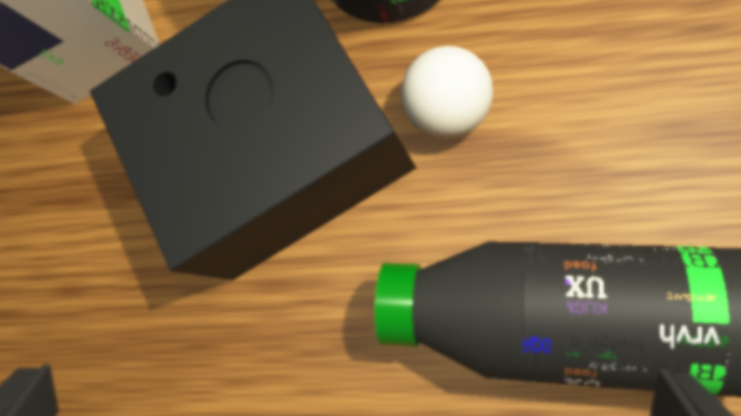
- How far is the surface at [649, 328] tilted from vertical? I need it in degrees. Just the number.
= 81
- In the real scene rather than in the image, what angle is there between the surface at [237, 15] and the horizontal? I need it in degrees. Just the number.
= 0
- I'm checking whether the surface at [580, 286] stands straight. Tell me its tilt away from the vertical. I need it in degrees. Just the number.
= 71
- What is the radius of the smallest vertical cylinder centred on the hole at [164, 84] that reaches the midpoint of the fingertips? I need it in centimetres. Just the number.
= 13.9
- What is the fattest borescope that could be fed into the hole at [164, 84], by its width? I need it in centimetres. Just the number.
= 1.0
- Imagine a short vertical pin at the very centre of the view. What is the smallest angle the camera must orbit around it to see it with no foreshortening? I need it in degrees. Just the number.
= 74
